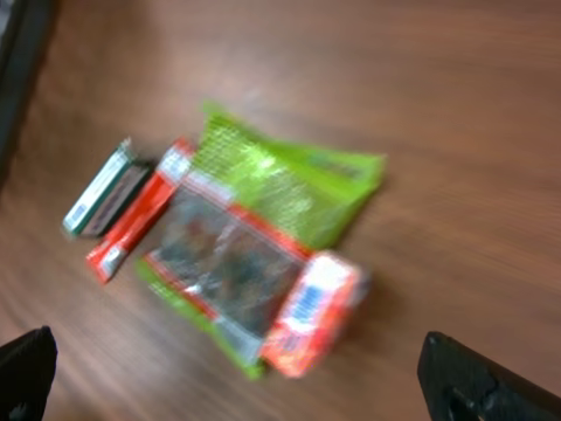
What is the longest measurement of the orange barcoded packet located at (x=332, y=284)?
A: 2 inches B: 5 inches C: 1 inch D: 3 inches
D

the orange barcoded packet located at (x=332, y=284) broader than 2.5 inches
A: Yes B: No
B

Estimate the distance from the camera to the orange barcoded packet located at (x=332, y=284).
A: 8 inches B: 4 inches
A

